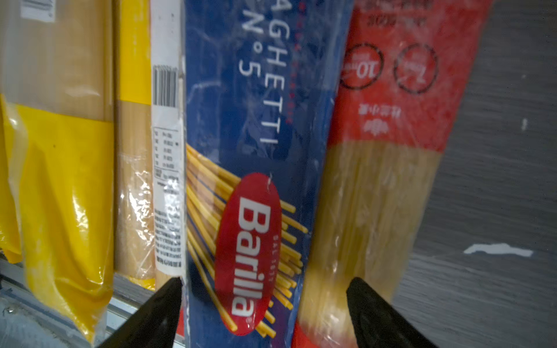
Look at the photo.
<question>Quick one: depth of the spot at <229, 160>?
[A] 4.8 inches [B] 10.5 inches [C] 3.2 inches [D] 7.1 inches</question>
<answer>[C]</answer>
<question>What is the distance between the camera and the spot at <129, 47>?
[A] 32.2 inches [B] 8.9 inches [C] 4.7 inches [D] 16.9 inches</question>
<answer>[C]</answer>
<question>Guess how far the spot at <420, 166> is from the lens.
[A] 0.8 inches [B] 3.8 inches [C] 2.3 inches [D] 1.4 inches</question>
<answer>[B]</answer>
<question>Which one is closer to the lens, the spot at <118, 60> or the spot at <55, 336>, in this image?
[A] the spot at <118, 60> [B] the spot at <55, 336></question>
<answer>[A]</answer>
